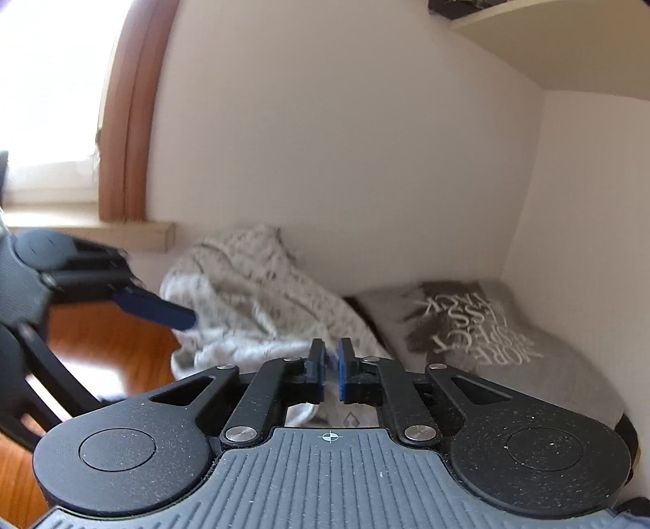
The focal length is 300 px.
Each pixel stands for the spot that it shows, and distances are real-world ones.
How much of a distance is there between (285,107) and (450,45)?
269mm

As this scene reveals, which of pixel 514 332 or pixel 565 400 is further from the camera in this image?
pixel 514 332

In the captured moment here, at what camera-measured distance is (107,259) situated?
164 millimetres

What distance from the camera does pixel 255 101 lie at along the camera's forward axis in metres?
0.325

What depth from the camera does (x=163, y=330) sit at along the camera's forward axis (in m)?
0.323

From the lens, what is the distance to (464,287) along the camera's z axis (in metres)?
0.453

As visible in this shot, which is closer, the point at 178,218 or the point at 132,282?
the point at 132,282

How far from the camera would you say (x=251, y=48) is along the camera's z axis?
0.298 metres

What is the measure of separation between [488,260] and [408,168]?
8.92 inches

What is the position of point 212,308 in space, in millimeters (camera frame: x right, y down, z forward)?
(-89, 35, 228)

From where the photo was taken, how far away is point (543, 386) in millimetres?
251

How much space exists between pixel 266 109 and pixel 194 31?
14.9 cm

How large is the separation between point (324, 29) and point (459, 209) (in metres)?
0.327

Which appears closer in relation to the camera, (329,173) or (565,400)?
(565,400)

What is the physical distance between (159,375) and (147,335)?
0.071 metres

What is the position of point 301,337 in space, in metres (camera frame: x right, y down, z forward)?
(-0.019, 0.060, 0.243)

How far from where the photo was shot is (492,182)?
42.1cm

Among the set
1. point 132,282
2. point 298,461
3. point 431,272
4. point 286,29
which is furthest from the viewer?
point 431,272

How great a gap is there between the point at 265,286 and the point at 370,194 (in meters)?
0.208

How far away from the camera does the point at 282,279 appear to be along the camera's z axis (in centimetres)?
29.6

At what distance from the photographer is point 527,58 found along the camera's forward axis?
299 mm

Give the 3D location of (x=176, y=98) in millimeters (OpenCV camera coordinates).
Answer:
(-180, -200, 293)

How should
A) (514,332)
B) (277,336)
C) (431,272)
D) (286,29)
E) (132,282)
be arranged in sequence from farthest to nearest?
1. (431,272)
2. (514,332)
3. (286,29)
4. (277,336)
5. (132,282)
